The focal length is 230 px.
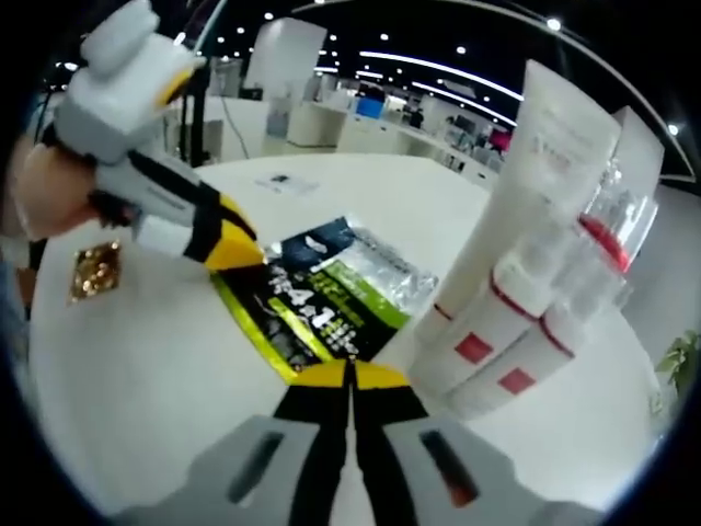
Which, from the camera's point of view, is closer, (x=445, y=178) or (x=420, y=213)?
(x=420, y=213)

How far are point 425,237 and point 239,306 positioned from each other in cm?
22.4

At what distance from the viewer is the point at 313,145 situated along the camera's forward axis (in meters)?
3.302

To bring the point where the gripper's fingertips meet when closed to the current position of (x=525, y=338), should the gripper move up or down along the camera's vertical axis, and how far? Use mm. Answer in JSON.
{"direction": "up", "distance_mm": 22}

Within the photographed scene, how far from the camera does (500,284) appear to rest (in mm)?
79

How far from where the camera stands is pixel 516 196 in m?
0.080

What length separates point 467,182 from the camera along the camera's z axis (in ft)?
2.219

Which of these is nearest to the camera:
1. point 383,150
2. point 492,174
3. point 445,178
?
point 445,178

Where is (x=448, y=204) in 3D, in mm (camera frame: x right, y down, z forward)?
(187, -111, 408)

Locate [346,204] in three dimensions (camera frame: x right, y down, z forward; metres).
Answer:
(-0.007, -0.074, 0.291)

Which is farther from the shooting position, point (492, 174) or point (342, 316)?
point (492, 174)

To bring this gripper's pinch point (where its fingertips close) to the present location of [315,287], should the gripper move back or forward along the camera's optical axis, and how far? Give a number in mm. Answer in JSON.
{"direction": "forward", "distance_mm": 41}

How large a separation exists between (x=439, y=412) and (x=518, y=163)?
0.472ft

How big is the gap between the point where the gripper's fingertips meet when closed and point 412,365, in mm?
30

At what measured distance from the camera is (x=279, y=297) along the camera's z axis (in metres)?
0.154

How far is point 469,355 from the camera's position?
95mm

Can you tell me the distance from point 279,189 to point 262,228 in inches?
3.83

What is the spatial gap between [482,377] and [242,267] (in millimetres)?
178

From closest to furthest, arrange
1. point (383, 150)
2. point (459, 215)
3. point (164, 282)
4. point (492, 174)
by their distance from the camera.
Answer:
point (164, 282) < point (459, 215) < point (492, 174) < point (383, 150)

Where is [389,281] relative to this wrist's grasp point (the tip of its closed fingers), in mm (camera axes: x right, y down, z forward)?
(21, -39, 67)

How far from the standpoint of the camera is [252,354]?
0.387 feet

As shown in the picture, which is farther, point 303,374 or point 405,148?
point 405,148

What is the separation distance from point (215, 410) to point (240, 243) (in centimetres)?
10.4

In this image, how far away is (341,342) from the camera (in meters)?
0.139

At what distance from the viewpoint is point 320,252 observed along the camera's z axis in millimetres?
201

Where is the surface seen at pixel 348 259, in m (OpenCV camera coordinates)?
(-0.003, -0.002, 0.203)

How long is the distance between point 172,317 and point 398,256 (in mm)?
204
